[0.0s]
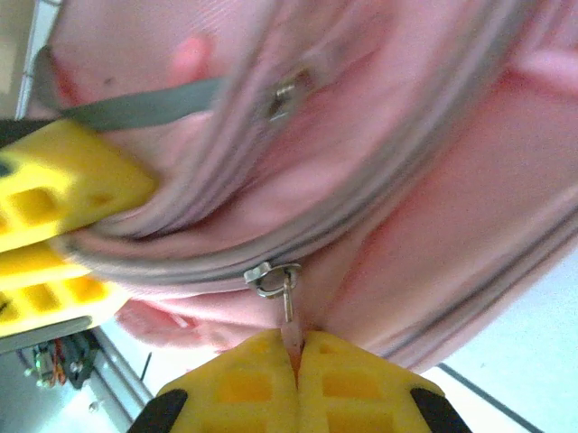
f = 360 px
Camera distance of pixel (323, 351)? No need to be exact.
0.08 m

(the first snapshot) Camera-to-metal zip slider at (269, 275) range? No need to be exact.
0.09 m

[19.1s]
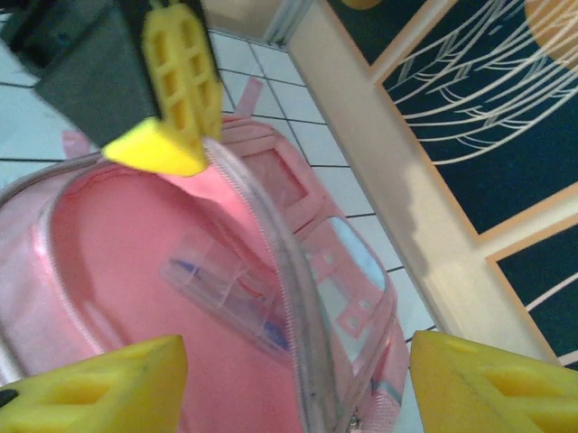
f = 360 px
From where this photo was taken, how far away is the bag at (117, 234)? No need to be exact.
0.21 m

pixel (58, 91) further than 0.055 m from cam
yep

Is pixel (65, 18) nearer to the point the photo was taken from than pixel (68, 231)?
yep

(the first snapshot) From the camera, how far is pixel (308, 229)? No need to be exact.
0.09 m

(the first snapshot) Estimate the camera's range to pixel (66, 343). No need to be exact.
0.41 m

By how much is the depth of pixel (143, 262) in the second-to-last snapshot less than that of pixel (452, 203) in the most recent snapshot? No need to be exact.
0.46 m

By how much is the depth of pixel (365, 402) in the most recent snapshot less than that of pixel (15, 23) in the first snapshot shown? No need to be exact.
0.16 m

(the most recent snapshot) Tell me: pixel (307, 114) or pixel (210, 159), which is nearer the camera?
pixel (210, 159)

